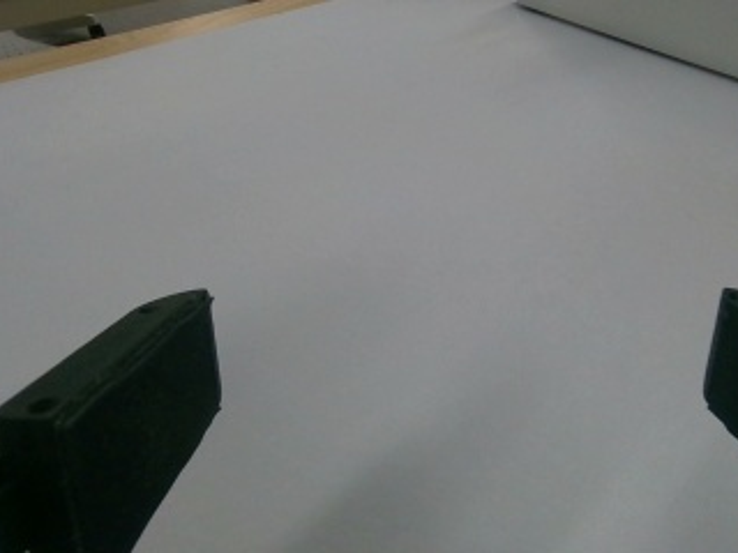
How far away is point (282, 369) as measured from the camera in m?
0.168

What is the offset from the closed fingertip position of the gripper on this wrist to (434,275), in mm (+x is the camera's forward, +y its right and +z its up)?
(86, 7, 7)

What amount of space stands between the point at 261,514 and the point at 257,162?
0.172 metres

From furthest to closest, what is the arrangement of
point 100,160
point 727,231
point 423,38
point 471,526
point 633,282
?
point 423,38
point 100,160
point 727,231
point 633,282
point 471,526

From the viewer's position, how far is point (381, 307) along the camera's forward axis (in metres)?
0.186

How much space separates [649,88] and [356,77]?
190mm

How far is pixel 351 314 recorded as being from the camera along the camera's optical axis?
18.4 cm

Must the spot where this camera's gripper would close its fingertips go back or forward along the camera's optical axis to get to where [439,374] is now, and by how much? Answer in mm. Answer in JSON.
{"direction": "forward", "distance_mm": 53}

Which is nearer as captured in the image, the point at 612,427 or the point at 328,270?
the point at 612,427

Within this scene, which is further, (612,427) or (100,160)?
(100,160)

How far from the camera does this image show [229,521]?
5.31 inches

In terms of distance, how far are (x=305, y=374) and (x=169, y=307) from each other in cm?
8.8

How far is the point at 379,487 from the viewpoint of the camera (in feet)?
0.458

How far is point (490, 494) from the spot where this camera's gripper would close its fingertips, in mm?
62

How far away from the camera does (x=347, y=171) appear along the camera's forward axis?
247mm

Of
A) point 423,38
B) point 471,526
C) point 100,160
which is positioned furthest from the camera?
point 423,38

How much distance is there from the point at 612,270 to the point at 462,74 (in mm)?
186

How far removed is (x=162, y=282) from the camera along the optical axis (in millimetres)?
198

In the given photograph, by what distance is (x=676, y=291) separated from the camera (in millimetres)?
187

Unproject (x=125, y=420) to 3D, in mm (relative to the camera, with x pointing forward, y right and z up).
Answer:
(67, -32, -19)

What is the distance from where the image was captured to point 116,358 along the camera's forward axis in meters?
0.069

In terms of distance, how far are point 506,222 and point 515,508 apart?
124 mm

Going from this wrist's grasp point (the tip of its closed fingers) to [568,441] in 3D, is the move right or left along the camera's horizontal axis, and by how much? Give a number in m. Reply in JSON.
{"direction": "right", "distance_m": 0.041}

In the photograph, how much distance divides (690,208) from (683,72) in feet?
0.534

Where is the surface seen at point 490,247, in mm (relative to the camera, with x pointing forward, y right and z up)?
(207, 51, 12)

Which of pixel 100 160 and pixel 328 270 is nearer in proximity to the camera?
pixel 328 270

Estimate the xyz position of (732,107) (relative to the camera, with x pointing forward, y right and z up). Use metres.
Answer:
(0.292, 0.226, 0.106)
